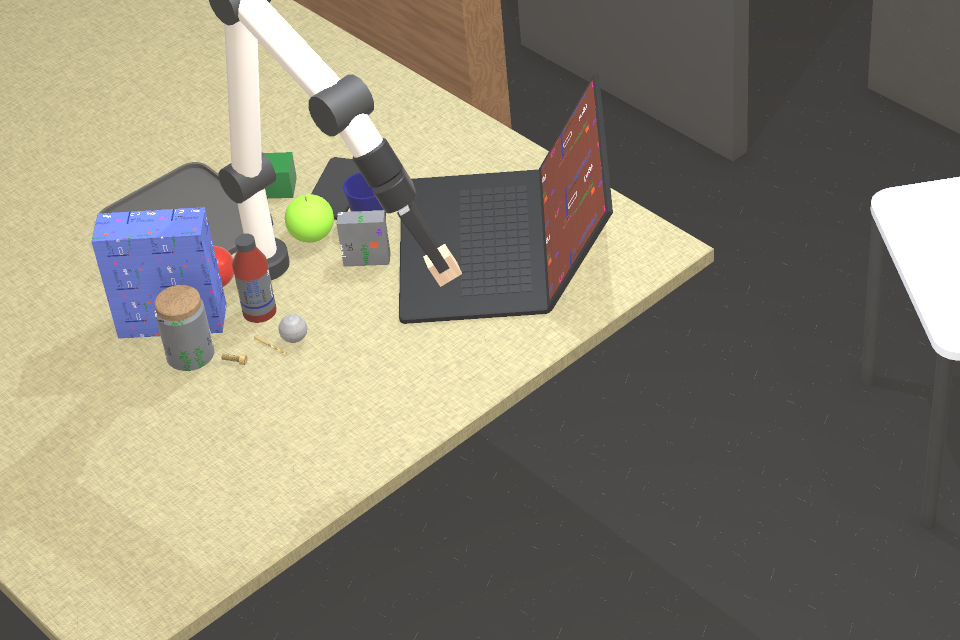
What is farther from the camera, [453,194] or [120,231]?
[453,194]

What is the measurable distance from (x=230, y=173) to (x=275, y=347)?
0.277m

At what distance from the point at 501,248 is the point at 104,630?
91.4 cm

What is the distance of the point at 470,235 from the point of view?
3.280 meters

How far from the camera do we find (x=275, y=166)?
3385mm

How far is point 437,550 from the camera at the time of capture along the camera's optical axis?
12.171 ft

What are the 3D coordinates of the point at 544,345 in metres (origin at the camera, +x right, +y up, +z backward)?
(0.099, -0.039, -3.093)

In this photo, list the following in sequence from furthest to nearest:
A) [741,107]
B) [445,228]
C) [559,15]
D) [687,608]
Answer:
[559,15], [741,107], [687,608], [445,228]

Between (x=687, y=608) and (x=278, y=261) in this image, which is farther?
(x=687, y=608)

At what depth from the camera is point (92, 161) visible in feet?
11.570

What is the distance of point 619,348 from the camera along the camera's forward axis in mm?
4064

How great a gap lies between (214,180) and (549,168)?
58.1cm

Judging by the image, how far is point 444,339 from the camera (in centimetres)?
312.1

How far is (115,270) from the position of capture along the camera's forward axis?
3.085 m

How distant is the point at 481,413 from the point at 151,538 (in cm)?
51.5

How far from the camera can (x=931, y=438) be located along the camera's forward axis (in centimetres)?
350.1

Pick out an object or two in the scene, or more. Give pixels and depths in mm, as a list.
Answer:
- ball (292,328): 3112 mm

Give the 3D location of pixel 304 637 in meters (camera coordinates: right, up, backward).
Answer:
(-0.311, -0.563, -3.585)
